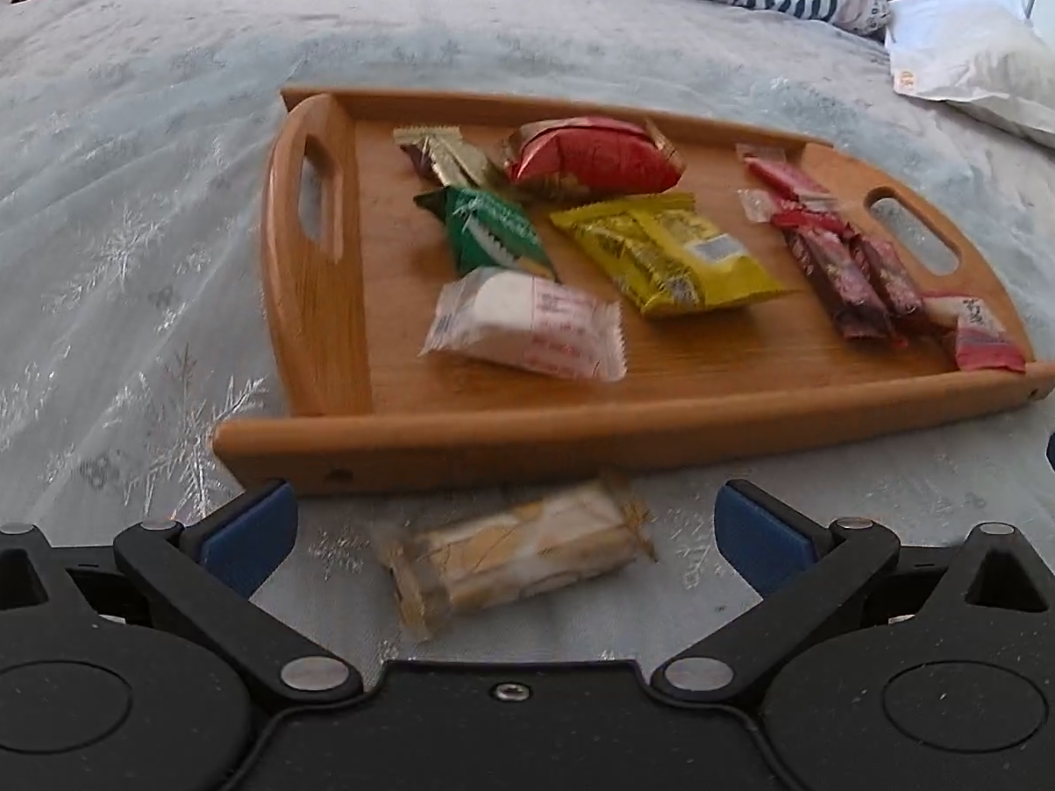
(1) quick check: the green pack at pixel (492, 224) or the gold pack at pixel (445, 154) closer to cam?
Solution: The green pack
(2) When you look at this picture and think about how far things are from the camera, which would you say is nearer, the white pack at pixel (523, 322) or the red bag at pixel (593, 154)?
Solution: The white pack
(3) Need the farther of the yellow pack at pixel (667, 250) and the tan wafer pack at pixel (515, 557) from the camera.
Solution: The yellow pack
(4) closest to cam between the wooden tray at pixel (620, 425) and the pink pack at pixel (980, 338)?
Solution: The wooden tray
